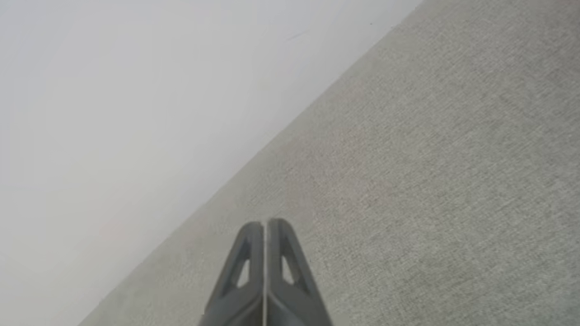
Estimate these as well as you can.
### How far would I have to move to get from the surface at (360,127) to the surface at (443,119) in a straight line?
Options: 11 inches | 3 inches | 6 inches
3 inches

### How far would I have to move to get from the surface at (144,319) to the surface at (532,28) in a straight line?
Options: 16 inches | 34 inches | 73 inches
16 inches

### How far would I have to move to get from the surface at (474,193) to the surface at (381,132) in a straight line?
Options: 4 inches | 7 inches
4 inches

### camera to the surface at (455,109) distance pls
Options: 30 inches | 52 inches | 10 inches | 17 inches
10 inches

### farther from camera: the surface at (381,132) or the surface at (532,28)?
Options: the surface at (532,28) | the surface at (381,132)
the surface at (381,132)

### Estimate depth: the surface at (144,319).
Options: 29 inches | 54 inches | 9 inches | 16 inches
16 inches

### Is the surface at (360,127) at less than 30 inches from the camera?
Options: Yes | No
Yes

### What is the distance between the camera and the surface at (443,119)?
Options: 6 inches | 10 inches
10 inches

